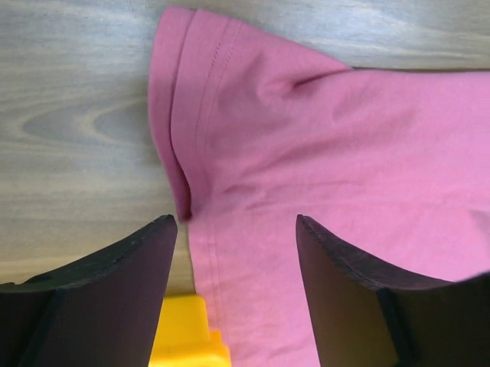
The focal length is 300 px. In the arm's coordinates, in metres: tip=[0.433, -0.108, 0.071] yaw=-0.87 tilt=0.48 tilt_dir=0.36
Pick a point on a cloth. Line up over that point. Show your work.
Cloth: pixel (271, 133)
Going straight down, the gripper lands at: (225, 182)
Error right in the picture ≈ 0.027 m
Error up in the picture ≈ 0.032 m
Picture right, in the arm's axes = (cos(yaw), sin(yaw)) = (cos(-0.87), sin(-0.87)) = (0.645, -0.764)
Picture up, in the arm's axes = (-sin(yaw), cos(yaw)) = (0.764, 0.645)
Move = error right × picture right + error up × picture up = 0.027 × (0.645, -0.764) + 0.032 × (0.764, 0.645) = (0.042, 0.000) m
Target = tip + move = (0.433, -0.108) + (0.042, 0.000) = (0.475, -0.108) m
Length of the move = √(0.042² + 0.000²) = 0.042 m
Lined up already (within 0.02 m)? 0.042 ≥ 0.02, so no
